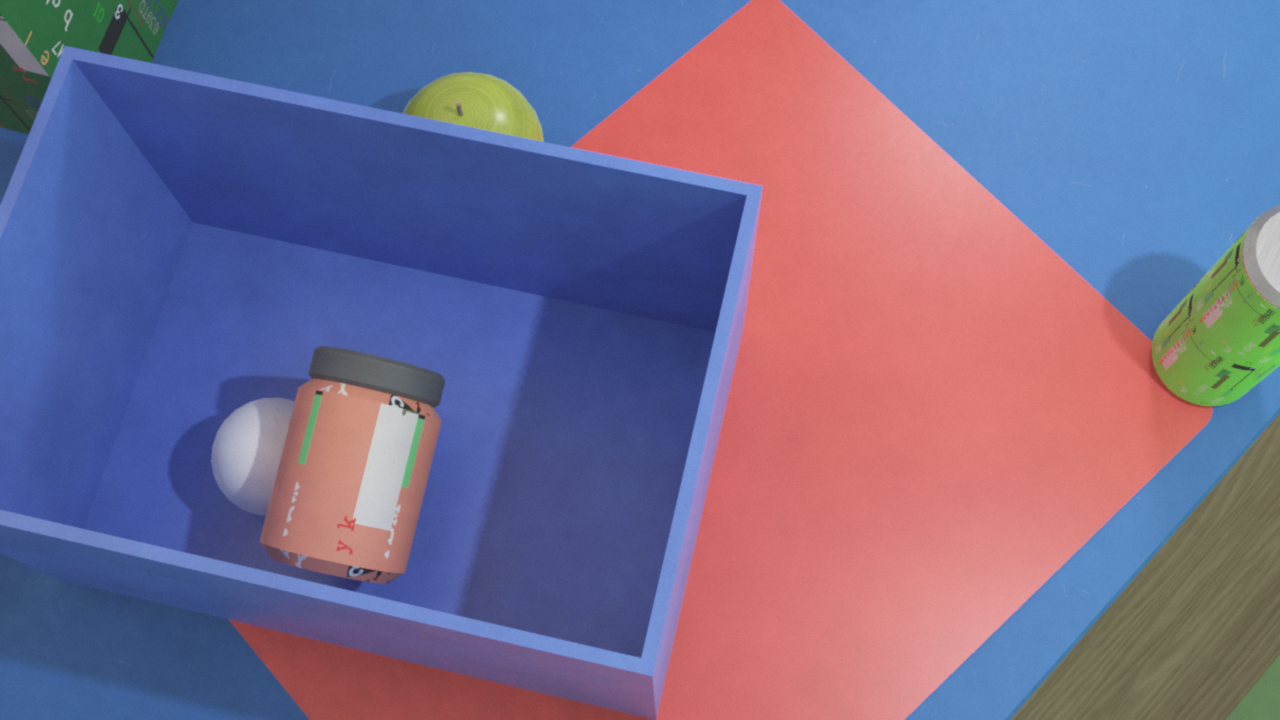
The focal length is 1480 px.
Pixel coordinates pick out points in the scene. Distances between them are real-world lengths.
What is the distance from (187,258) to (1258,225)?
1.705 feet

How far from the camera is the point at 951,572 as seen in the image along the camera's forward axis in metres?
0.717

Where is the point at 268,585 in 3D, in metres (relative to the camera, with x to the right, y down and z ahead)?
(-0.138, 0.084, 0.549)

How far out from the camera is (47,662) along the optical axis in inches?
28.02

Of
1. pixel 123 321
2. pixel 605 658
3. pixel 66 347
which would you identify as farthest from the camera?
pixel 123 321

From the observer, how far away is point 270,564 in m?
0.721

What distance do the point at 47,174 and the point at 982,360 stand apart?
17.67 inches

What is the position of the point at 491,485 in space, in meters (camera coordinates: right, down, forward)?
(-0.073, 0.062, 0.732)

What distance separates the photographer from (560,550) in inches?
28.37

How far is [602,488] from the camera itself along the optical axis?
2.396 ft

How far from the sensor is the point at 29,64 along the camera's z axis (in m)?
0.711

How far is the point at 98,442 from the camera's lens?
724 millimetres

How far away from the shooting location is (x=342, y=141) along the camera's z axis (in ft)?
2.095

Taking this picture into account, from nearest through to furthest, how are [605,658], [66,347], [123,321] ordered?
[605,658] < [66,347] < [123,321]

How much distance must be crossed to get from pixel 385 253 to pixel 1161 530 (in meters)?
0.410

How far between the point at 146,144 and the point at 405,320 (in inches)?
6.01

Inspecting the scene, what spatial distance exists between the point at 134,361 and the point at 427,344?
0.147 metres

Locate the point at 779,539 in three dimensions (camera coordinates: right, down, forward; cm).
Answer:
(6.8, 8.8, 72.3)

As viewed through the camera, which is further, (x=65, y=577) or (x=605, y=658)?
(x=65, y=577)

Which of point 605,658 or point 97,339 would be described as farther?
point 97,339

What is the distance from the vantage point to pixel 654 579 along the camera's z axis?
0.715 m

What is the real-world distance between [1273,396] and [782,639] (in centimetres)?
27.7
